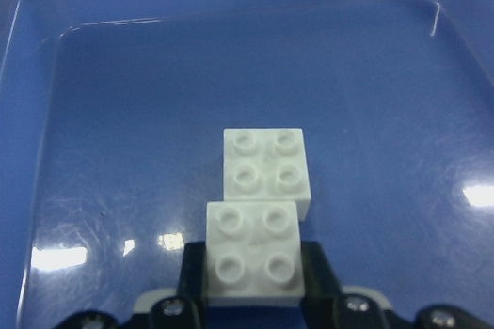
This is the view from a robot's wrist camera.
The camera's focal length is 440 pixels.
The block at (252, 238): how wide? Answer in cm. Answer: 3.1cm, roughly.
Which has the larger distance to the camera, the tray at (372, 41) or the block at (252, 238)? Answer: The tray is further.
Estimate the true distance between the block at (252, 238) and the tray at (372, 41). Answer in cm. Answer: approx 14.0cm
